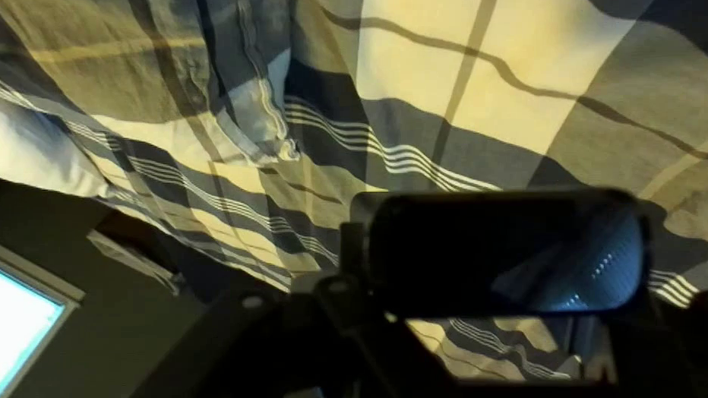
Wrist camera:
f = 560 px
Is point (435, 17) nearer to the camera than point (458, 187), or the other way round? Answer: point (435, 17)
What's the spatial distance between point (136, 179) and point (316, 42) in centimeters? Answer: 68.6 cm
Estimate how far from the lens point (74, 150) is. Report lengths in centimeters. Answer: 101.7 cm
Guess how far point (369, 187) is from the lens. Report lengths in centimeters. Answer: 60.7 cm
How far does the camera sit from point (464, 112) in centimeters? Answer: 42.6 cm
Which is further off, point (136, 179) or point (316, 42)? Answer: point (136, 179)
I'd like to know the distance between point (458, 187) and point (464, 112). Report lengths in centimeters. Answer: 11.2 cm
